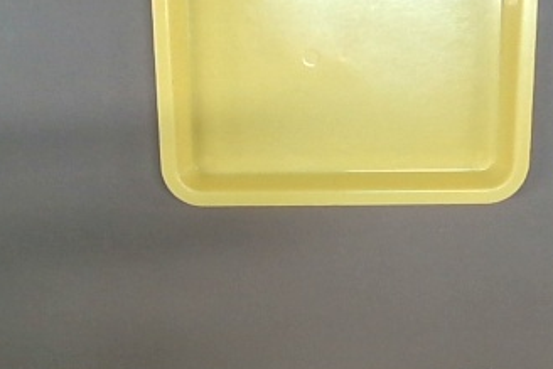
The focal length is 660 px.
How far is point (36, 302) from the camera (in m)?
0.647
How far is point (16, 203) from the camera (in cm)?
62.8
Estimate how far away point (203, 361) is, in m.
0.656
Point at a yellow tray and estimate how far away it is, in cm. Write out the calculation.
Pixel: (344, 44)
Edge pixels: (156, 55), (534, 51)
Size in pixels = √((534 - 156)² + (55 - 51)²) = 378 px
Actual size ≈ 33.2 cm
Depth = focal length × actual size / size in pixels = 660 × 33.2 / 378 = 58.0 cm
